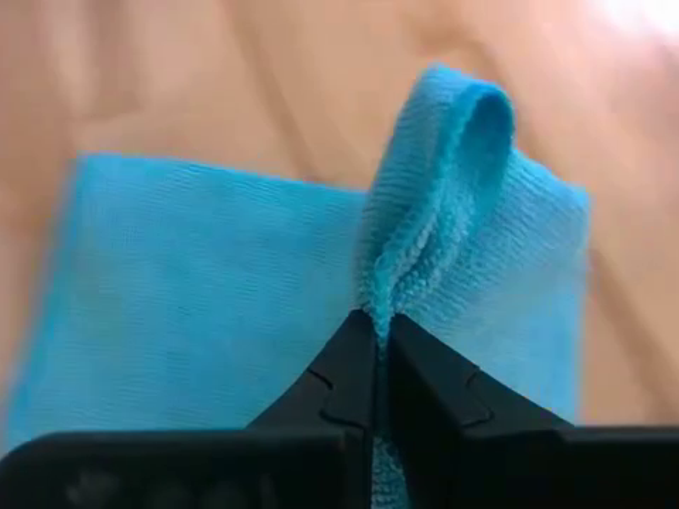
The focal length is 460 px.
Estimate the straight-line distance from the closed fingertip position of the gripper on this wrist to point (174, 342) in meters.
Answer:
0.124

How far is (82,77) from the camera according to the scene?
0.769 ft

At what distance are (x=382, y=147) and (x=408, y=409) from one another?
0.165m

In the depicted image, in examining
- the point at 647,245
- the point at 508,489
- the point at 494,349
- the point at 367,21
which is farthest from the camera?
the point at 367,21

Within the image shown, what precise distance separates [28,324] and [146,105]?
11.6cm

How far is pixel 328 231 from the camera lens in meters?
0.211

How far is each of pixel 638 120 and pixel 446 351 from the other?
221mm

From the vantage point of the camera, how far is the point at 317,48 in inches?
9.49

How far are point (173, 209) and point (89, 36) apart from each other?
11.1 centimetres

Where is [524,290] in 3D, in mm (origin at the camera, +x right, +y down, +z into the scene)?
(80, 16, 197)

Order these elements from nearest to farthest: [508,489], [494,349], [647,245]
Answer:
[508,489] → [494,349] → [647,245]

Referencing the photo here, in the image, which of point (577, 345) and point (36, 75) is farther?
point (36, 75)

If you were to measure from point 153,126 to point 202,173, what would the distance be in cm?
3.8

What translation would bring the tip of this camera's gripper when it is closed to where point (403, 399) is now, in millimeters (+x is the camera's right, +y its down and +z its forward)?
(0, 8, -25)

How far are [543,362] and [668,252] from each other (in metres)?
0.086

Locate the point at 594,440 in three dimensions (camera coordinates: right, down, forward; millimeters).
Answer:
(20, 15, 35)

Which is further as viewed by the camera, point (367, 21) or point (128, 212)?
point (367, 21)

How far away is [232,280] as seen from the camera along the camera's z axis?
0.671 ft

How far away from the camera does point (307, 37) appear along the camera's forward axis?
9.56 inches

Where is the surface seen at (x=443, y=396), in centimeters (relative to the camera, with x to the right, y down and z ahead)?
(1.5, 2.1, 6.6)

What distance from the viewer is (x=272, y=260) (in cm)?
20.7

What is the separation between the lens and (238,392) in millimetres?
192

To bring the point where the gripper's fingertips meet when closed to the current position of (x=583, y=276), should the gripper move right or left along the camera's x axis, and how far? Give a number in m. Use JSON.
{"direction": "right", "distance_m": 0.101}

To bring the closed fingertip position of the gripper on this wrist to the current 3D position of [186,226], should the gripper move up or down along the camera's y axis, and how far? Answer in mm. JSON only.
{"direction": "up", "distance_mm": 31}

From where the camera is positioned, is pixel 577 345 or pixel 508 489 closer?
pixel 508 489

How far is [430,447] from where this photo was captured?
0.070 m

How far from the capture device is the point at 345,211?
213 millimetres
